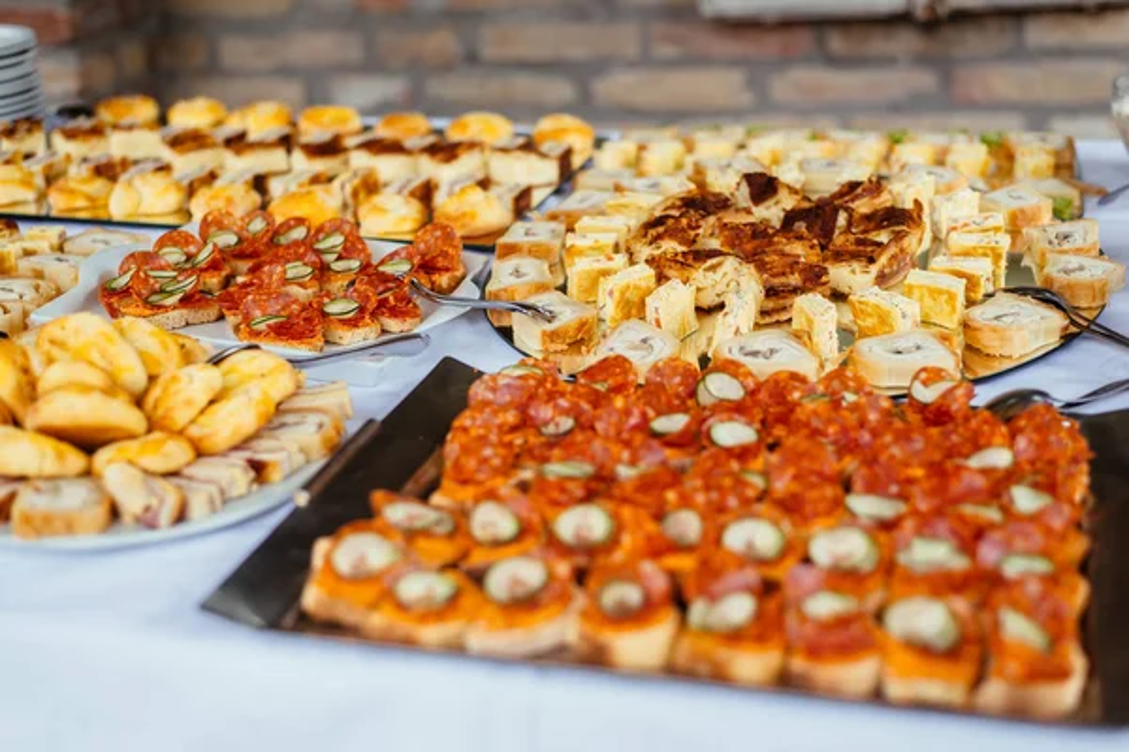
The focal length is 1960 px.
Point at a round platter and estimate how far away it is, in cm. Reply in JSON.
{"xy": [969, 354], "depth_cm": 128.6}
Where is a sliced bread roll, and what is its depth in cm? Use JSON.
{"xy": [1013, 326], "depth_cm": 126.9}
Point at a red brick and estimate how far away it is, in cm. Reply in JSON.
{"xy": [922, 38], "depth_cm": 236.1}
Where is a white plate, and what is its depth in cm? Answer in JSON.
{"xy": [222, 331], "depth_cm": 134.0}
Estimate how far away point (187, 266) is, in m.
1.394
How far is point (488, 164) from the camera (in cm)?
174.5
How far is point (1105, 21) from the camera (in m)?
2.291
